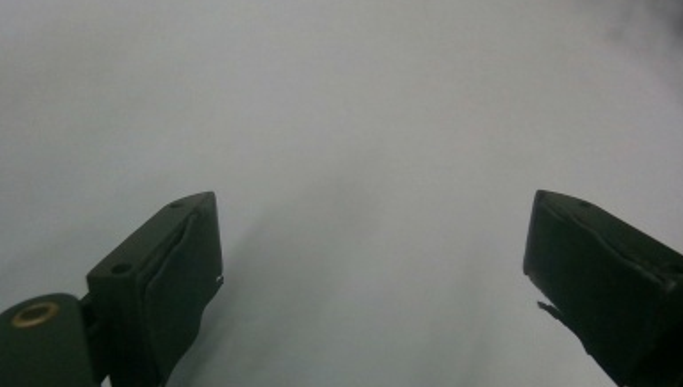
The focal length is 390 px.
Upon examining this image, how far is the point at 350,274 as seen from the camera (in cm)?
14.1

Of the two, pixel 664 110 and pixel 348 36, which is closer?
pixel 348 36

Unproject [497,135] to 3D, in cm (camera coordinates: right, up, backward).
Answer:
(7.7, 2.9, -19.1)

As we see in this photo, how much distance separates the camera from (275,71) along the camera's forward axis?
163 millimetres

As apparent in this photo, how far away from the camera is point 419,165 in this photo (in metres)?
0.17

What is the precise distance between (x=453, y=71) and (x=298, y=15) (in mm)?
82

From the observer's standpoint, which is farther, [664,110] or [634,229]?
[664,110]

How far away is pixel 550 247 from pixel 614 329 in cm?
2.0

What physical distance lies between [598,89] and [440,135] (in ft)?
0.41

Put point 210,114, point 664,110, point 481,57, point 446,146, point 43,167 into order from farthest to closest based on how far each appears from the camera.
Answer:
point 664,110 > point 481,57 > point 446,146 > point 210,114 > point 43,167

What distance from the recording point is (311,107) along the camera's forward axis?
0.533ft

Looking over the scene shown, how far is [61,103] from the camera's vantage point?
5.12 inches

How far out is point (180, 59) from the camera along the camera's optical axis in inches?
5.95

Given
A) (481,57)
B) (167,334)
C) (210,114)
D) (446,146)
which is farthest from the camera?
(481,57)

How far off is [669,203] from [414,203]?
0.16m

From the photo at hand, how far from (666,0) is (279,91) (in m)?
0.34

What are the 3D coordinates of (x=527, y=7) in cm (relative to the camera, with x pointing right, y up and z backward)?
(11.7, 11.6, -24.1)

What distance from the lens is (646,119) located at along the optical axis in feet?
0.78

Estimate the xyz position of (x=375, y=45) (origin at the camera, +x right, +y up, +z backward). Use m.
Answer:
(0.016, 0.072, -0.187)

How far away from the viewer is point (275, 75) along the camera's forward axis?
0.534ft

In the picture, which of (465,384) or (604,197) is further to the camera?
(604,197)

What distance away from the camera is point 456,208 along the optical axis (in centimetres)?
16.7

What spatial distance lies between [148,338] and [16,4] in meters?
0.15
